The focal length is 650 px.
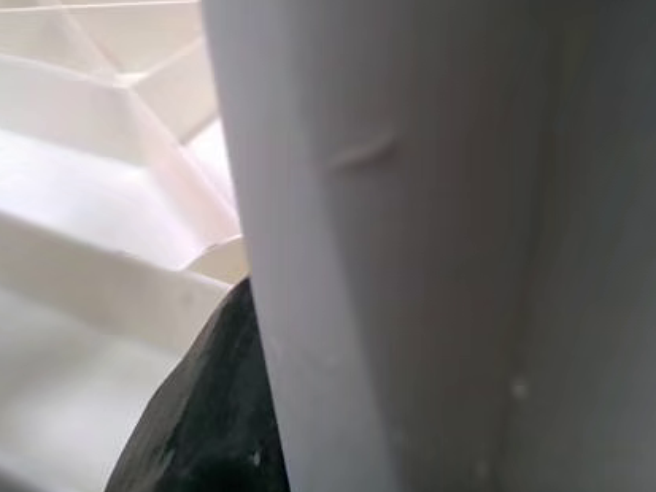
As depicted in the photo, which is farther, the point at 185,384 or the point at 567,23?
the point at 185,384

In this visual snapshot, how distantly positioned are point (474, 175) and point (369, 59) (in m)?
0.012

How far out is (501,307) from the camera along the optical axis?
0.055 m

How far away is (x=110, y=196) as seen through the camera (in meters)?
0.214

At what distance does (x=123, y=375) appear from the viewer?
16.7 cm

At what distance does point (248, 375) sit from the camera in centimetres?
6.5

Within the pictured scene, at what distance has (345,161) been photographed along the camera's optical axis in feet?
0.178

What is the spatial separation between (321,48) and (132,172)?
7.30 inches

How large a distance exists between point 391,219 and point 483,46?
0.016m

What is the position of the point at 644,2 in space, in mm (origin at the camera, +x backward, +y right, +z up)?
(-41, 22, 17)

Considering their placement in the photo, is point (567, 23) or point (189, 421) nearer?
point (567, 23)

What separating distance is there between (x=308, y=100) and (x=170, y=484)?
0.036 m

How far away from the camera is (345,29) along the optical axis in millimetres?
49

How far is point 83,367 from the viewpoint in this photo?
16.9 centimetres

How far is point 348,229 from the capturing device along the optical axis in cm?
5.7

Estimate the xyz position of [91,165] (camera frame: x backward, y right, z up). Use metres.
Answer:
(-0.227, -0.080, 0.028)

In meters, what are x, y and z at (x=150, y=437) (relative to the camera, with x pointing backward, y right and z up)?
(-0.064, -0.017, -0.018)

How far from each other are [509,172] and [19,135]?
9.05 inches

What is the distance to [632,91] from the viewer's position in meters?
0.044
